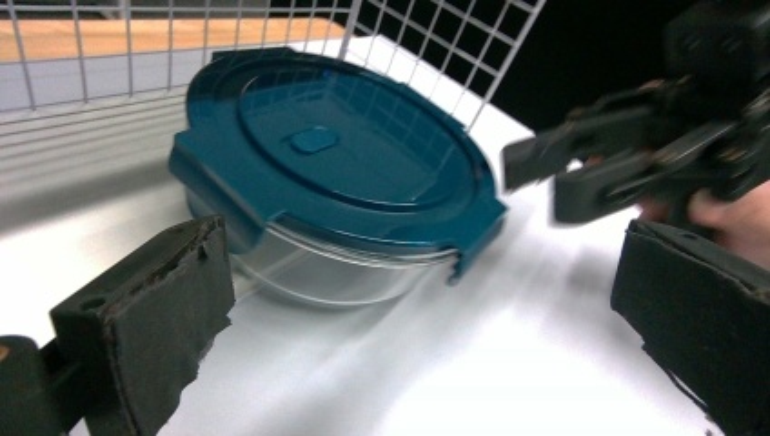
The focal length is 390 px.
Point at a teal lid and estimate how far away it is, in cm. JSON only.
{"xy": [336, 149], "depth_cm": 18.0}
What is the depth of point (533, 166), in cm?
20.2
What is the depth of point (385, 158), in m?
0.190
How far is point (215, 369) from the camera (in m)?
0.165
